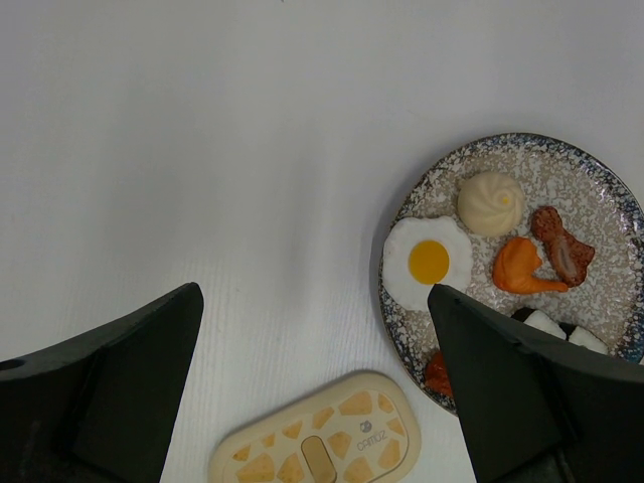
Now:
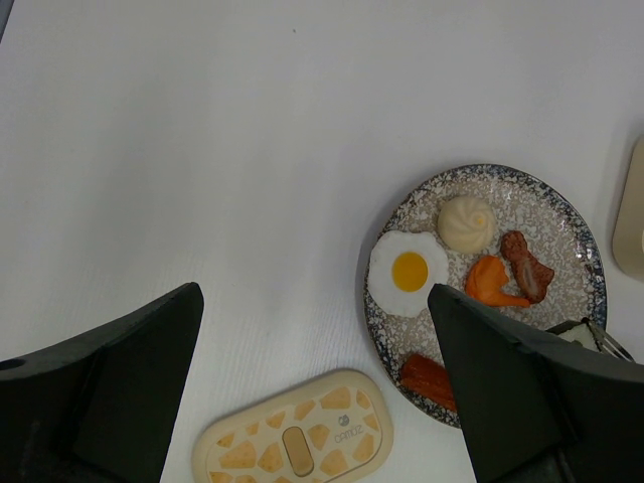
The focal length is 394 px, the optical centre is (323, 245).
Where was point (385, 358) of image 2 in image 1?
[407, 358]
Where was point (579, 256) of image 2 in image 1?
[623, 229]
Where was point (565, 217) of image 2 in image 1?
[605, 186]
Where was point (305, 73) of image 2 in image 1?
[297, 48]
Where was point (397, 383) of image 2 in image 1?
[422, 385]
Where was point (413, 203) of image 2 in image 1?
[428, 185]
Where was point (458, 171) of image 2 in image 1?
[478, 144]
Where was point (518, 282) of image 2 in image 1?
[553, 264]
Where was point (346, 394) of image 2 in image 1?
[367, 399]
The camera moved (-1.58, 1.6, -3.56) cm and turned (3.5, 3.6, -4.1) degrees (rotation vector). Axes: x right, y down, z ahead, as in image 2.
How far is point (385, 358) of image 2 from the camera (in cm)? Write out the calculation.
Same point in image 1: (407, 358)
Lens distortion: small
With the camera's turn undone = (407, 358) rotated by (-3.5, -3.6, 4.1) degrees = (374, 388)
Disparity in y = 388 − 358 = 30 px
Pixels from centre = 388 − 245 = 143 px
Depth = (focal length × move down − pixels from centre × move ahead) ÷ disparity = (394 × 1.6 − 143 × (-3.56)) ÷ 30 = (630.4 − (-509.08)) ÷ 30 = 1139.48 ÷ 30 = 38.0 cm
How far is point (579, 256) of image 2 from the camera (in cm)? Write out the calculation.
Same point in image 1: (623, 229)
Lens distortion: small
With the camera's turn undone = (623, 229) rotated by (-3.5, -3.6, 4.1) degrees = (585, 273)
Disparity in y = 273 − 256 = 17 px
Pixels from centre = 273 − 245 = 28 px
Depth = (focal length × move down − pixels from centre × move ahead) ÷ disparity = (394 × 1.6 − 28 × (-3.56)) ÷ 17 = (630.4 − (-99.68)) ÷ 17 = 730.08 ÷ 17 = 42.9 cm
